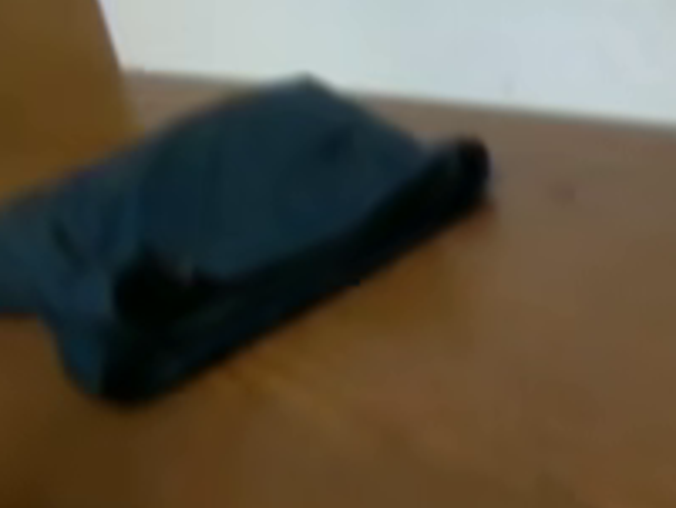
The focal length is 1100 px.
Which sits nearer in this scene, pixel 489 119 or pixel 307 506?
pixel 307 506

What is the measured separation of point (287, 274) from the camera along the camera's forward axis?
580 millimetres

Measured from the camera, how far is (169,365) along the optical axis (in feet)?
1.811

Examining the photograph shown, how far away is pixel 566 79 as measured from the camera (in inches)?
28.97

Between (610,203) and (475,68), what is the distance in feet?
0.693

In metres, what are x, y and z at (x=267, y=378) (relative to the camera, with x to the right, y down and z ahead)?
(-0.031, 0.060, 0.545)

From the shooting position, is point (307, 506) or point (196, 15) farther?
point (196, 15)

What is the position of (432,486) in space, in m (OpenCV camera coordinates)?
(0.039, 0.093, 0.439)

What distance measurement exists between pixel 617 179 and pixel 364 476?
0.282m

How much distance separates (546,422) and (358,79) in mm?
495

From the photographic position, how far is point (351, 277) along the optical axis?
1.979 ft

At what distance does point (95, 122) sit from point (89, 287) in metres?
0.471

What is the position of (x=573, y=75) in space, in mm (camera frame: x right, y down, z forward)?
(161, -122, 729)

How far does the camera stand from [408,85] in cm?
85.9

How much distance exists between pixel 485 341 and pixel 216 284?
0.138 meters

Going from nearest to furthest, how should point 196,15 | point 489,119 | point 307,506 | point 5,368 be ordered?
1. point 307,506
2. point 5,368
3. point 489,119
4. point 196,15

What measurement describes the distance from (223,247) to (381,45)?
0.312 metres

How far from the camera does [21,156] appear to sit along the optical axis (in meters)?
0.958

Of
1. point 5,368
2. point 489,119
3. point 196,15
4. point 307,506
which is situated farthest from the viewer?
point 196,15

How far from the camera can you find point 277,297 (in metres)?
0.580

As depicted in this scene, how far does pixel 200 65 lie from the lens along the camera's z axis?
1.057 meters

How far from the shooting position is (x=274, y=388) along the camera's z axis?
0.537 metres

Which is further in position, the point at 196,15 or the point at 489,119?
the point at 196,15
